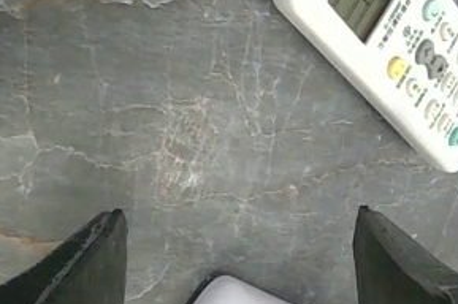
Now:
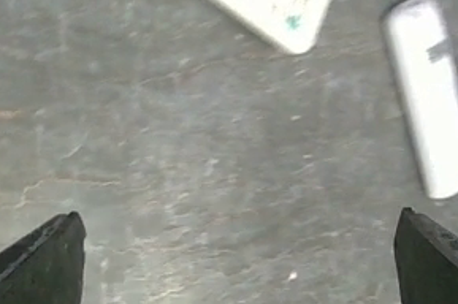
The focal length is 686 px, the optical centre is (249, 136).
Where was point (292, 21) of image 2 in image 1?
[456, 134]
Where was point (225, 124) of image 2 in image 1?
[336, 247]
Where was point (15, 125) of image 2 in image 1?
hidden
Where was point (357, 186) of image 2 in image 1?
out of view
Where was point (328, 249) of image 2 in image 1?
out of view
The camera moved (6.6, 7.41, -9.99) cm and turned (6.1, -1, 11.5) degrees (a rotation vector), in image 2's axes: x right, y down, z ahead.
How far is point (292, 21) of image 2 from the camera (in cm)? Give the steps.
Same point in image 1: (456, 134)
Lens distortion: small
Without the rotation = (456, 134) rotated by (-6.1, 1, -11.5) degrees = (472, 164)
Shift in x = 472 - 292 = 180 px
Pixels from centre = 472 - 249 = 223 px
Depth = (focal length * move right - pixels from centre * move ahead) / shift = (686 * 6.6 - 223 * (-9.99)) / 180 = (4527.6 - (-2227.77)) / 180 = 6755.37 / 180 = 37.5 cm
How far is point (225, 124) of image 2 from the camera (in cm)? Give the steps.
Same point in image 1: (336, 247)
Lens distortion: small
Without the rotation = (336, 247) rotated by (-6.1, 1, -11.5) degrees = (379, 302)
Shift in y = 302 - 124 = 178 px
Pixels from centre = 302 - 136 = 166 px
Depth = (focal length * move down - pixels from centre * move ahead) / shift = (686 * 7.41 - 166 * (-9.99)) / 178 = (5083.26 - (-1658.34)) / 178 = 6741.6 / 178 = 37.9 cm
